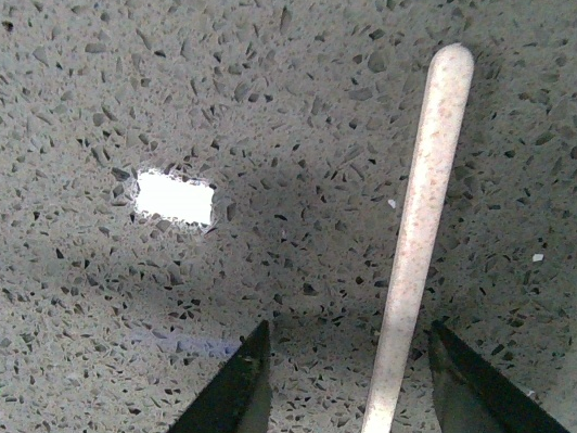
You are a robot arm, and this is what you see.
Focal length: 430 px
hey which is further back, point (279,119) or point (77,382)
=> point (77,382)
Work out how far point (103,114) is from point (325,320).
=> about 2.4 inches
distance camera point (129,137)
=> about 3.4 inches
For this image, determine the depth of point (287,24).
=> about 3.0 inches
